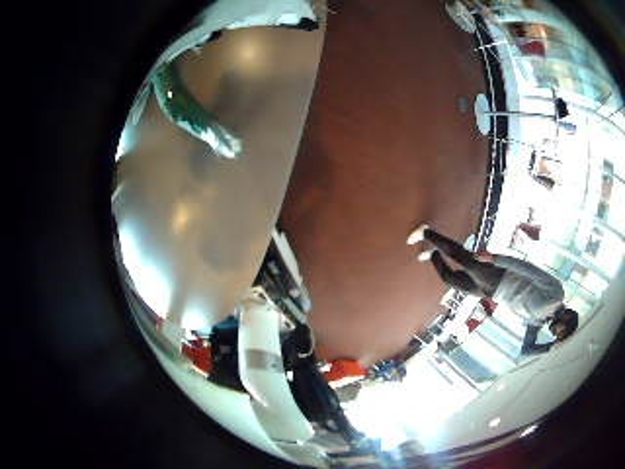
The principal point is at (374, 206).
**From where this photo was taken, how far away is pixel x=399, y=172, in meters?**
About 1.234 m.

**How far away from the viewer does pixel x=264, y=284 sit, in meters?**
About 0.261 m.

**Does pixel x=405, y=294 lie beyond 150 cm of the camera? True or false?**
True.

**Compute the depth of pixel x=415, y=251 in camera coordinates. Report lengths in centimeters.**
About 167.1 cm.

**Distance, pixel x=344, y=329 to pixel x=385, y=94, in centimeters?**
About 261.0 cm.

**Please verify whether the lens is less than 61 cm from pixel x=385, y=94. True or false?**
False.

